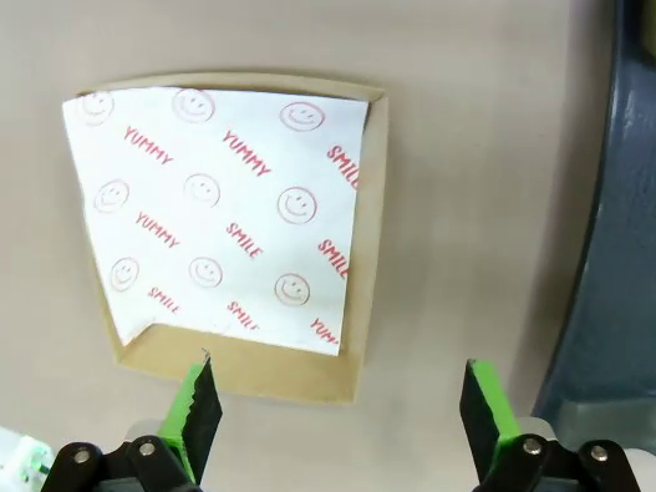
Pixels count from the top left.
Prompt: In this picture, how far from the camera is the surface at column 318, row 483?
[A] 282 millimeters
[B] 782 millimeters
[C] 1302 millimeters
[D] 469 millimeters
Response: A

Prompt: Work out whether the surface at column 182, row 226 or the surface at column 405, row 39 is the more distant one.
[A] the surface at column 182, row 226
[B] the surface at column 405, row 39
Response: A

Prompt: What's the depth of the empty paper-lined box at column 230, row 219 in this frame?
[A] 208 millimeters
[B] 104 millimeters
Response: A

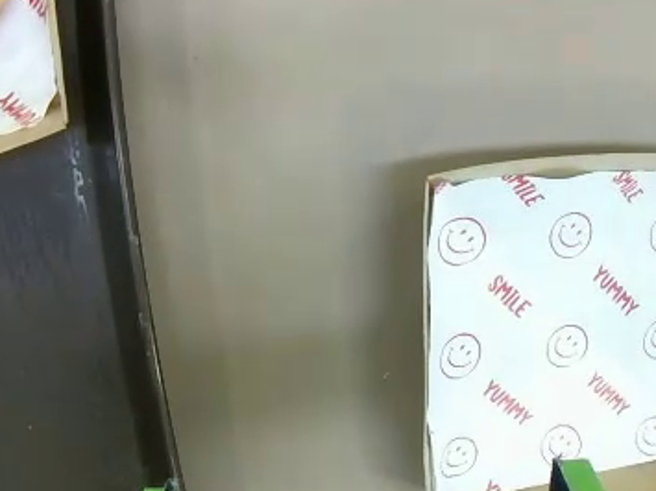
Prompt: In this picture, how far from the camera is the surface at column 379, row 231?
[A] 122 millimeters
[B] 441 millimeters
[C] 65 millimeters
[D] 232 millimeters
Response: D

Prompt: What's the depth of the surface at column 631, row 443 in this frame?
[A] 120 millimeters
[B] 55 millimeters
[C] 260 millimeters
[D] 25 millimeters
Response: C

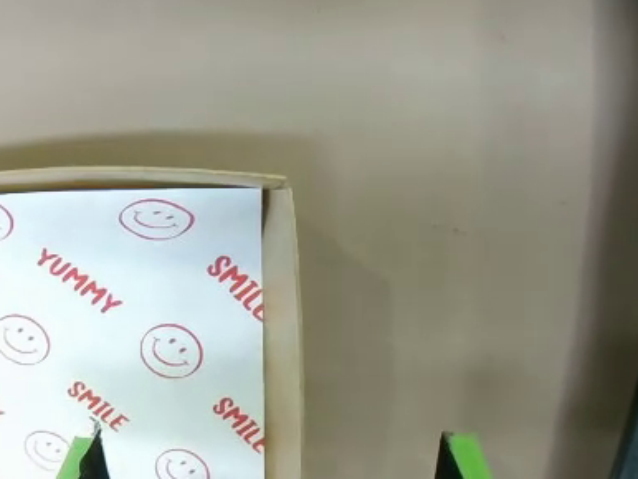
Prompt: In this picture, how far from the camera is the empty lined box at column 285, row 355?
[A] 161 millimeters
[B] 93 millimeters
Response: A

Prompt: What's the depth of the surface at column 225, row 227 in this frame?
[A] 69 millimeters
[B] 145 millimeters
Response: B

